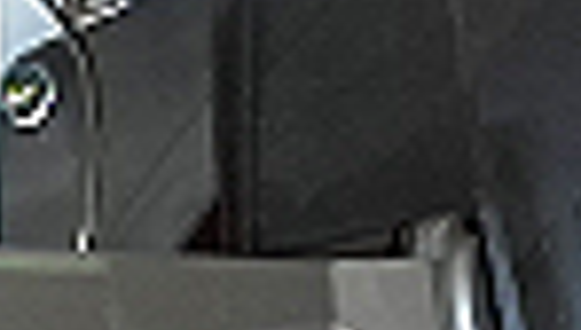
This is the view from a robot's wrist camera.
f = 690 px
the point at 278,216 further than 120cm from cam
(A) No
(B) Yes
(A) No
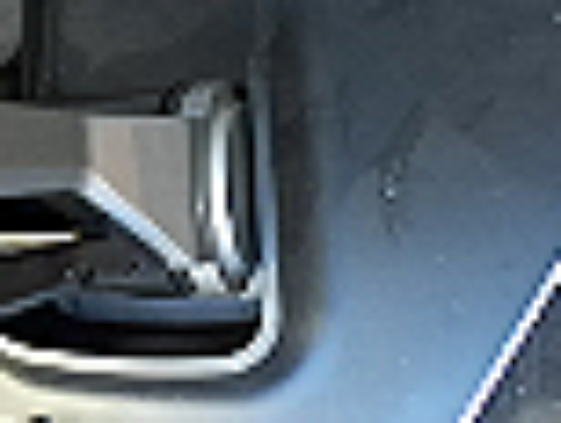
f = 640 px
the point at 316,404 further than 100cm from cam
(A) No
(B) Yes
(A) No
